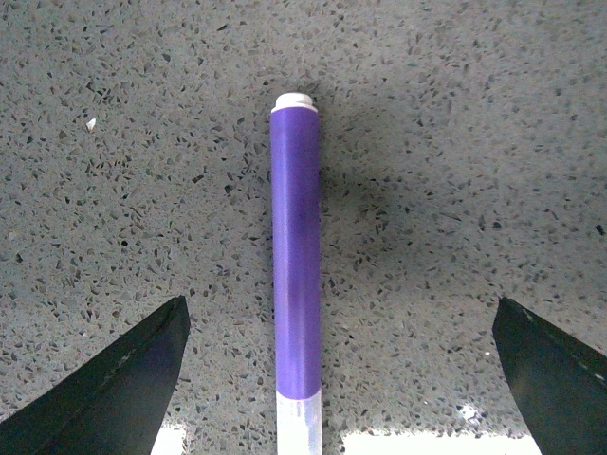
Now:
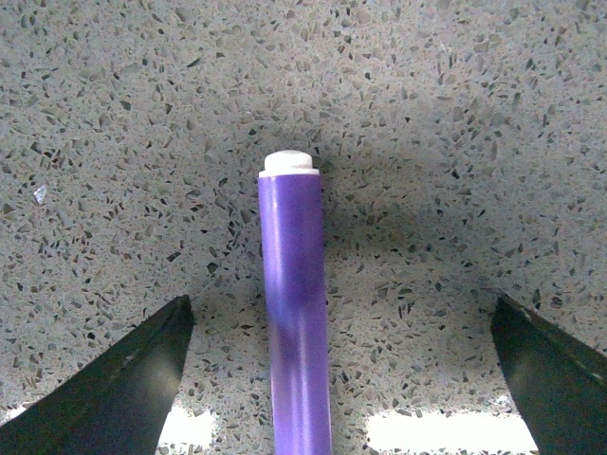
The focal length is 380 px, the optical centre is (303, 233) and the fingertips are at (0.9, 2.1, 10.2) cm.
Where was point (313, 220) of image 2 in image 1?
[312, 145]
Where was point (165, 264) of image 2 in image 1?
[190, 185]
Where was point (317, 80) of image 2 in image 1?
[317, 46]
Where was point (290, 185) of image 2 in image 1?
[296, 115]
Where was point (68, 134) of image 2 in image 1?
[118, 77]
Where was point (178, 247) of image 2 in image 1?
[202, 171]
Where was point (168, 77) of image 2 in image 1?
[201, 37]
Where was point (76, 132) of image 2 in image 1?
[124, 76]
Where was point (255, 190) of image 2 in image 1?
[266, 126]
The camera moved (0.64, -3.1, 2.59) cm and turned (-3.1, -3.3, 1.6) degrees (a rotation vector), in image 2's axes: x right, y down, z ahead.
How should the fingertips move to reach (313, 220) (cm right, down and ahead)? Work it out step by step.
Same point in image 1: (312, 145)
Lens distortion: small
Without the rotation = (312, 145) rotated by (3.1, 3.3, -1.6) degrees = (331, 122)
Parallax in y = 122 − 220 = -98 px
Pixels from centre = 122 − 233 = -111 px
Depth = (focal length × move down − pixels from centre × move ahead) ÷ parallax = (380 × (-3.1) − (-111) × 2.59) ÷ (-98) = (-1178 − (-287.49)) ÷ (-98) = -890.51 ÷ (-98) = 9.1 cm
Right of the camera = (x − centre x) × depth ÷ focal length = (313 − 303) × 9.1 ÷ 380 = 0.2 cm
Down from the camera = (y − centre y) × depth ÷ focal length = (220 − 233) × 9.1 ÷ 380 = -0.3 cm
From the fingertips = (right, down, depth) − fingertips = (0.2, -0.3, 9.1) − (0.9, 2.1, 10.2) = (-0.7, -2.4, -1.1) cm
Is that point where the fingertips would close? no
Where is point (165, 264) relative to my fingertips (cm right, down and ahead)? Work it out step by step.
Same point in image 1: (190, 185)
Lens distortion: small
Without the rotation = (190, 185) rotated by (3.1, 3.3, -1.6) degrees = (211, 168)
Parallax in y = 168 − 264 = -96 px
Pixels from centre = 168 − 233 = -65 px
Depth = (focal length × move down − pixels from centre × move ahead) ÷ parallax = (380 × (-3.1) − (-65) × 2.59) ÷ (-96) = (-1178 − (-168.35)) ÷ (-96) = -1009.65 ÷ (-96) = 10.5 cm
Right of the camera = (x − centre x) × depth ÷ focal length = (165 − 303) × 10.5 ÷ 380 = -3.8 cm
Down from the camera = (y − centre y) × depth ÷ focal length = (264 − 233) × 10.5 ÷ 380 = 0.9 cm
From the fingertips = (right, down, depth) − fingertips = (-3.8, 0.9, 10.5) − (0.9, 2.1, 10.2) = (-4.7, -1.2, 0.3) cm
Is that point where the fingertips would close? maybe
